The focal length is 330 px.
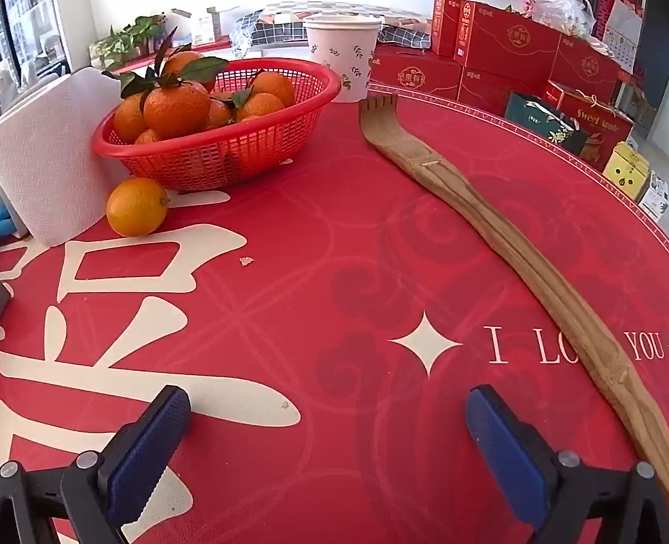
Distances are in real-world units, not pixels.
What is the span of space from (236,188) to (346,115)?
131 millimetres

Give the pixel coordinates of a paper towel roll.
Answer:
[48,157]

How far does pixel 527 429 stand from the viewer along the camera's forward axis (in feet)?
0.24

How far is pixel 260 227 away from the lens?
0.552ft

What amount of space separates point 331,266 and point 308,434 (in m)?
0.08

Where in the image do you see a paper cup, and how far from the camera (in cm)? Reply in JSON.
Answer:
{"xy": [343, 58], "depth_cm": 24.5}

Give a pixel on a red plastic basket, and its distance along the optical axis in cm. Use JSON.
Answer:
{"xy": [239, 157], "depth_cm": 16.2}

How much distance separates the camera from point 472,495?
0.284 feet

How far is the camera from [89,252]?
6.25 inches

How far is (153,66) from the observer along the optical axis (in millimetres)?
172

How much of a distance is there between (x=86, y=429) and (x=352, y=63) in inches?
12.54

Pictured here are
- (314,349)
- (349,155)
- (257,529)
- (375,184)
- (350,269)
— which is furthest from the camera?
(349,155)

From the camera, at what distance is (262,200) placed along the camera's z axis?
18.3cm

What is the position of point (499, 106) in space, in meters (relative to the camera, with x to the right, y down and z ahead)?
(0.670, -0.684, 1.086)

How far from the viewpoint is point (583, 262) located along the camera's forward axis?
0.16m

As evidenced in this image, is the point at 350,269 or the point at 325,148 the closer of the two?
the point at 350,269

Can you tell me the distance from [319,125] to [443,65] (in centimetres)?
111.3

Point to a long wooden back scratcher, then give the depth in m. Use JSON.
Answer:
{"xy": [521, 258], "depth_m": 0.148}

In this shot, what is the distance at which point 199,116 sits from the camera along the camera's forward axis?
16.3 cm

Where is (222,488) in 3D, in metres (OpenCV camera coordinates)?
(-0.038, 0.073, 0.088)

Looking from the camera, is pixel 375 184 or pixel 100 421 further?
pixel 375 184
